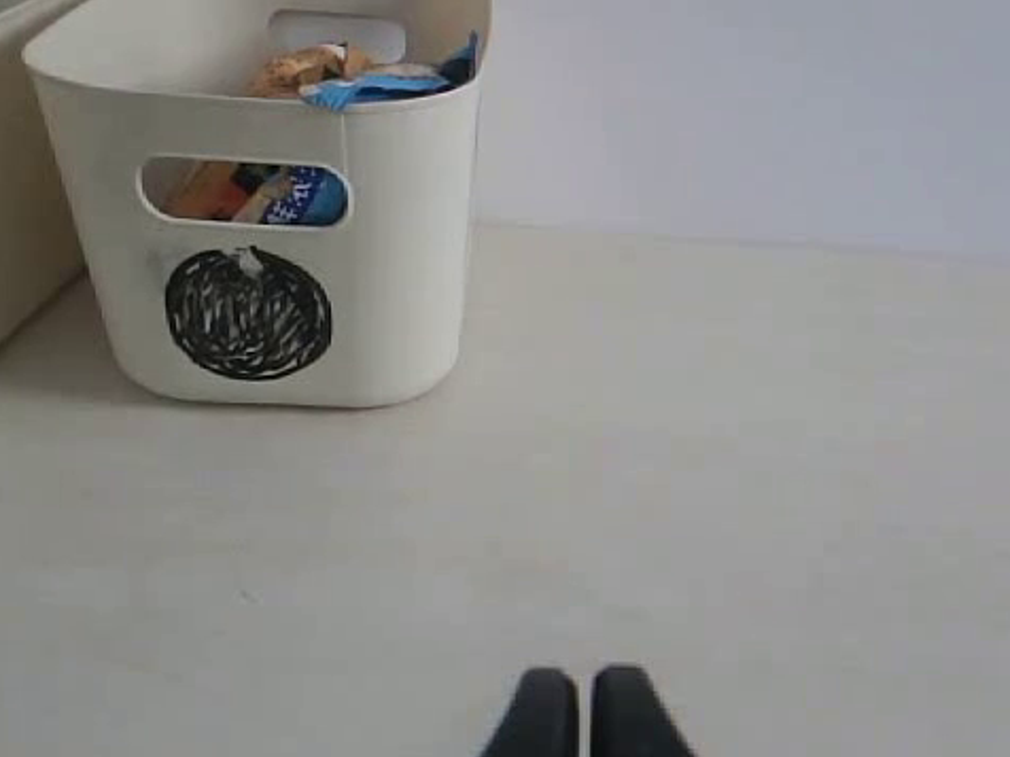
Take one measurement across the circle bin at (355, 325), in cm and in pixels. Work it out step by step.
Physical size ≈ 15.7 cm
Opposite edges: (71, 201), (469, 201)
Apparent size = 469 − 71 = 398 px
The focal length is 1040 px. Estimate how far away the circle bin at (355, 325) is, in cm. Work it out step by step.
Distance = focal length × physical size / apparent size = 1040 × 15.7 / 398 = 41.0 cm
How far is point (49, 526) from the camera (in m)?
0.40
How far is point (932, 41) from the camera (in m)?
0.59
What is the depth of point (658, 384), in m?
0.52
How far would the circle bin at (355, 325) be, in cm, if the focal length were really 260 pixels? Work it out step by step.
Distance = focal length × physical size / apparent size = 260 × 15.7 / 398 = 10.3 cm
